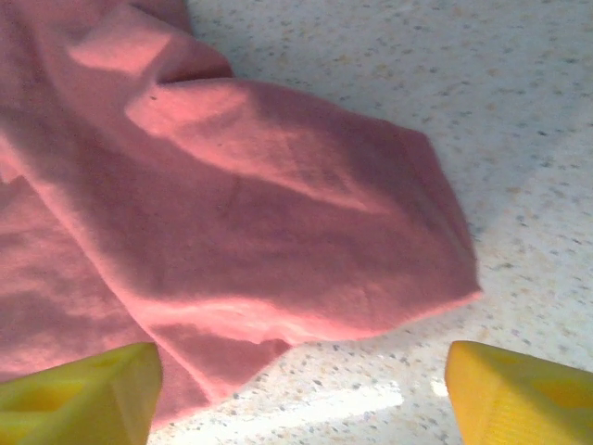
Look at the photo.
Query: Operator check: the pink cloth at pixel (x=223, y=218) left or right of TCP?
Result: Left!
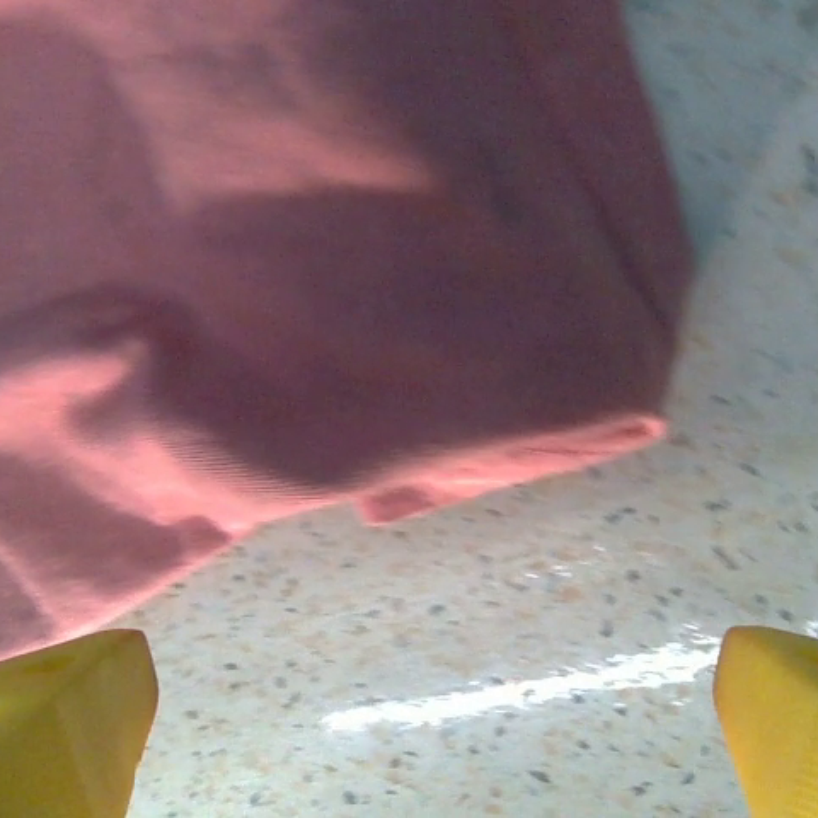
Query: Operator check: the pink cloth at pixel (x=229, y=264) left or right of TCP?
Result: Left!
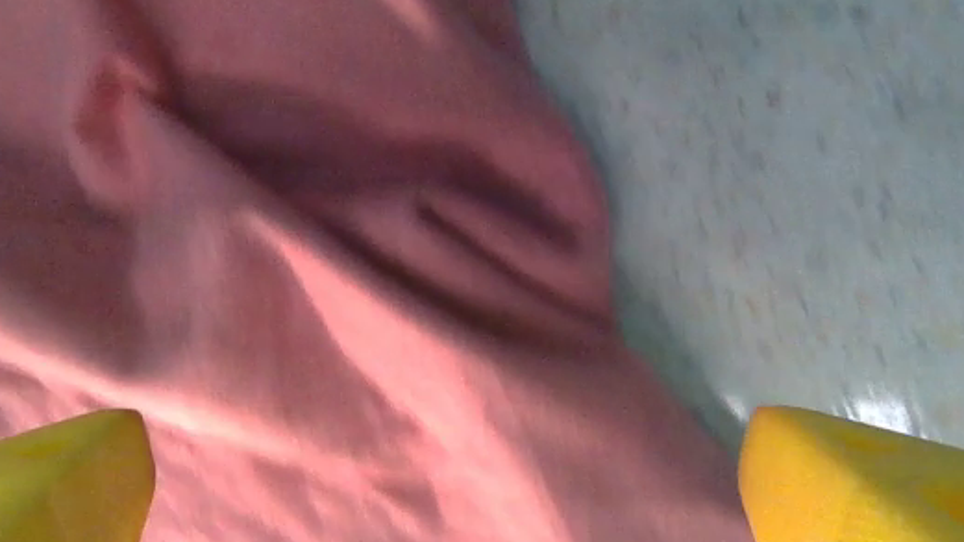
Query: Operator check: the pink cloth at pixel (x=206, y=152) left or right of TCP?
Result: Left!
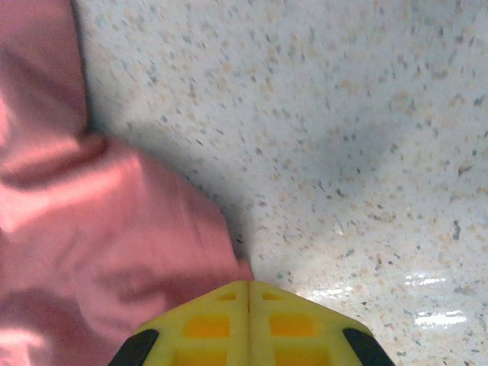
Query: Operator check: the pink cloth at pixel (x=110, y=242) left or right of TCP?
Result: Left!
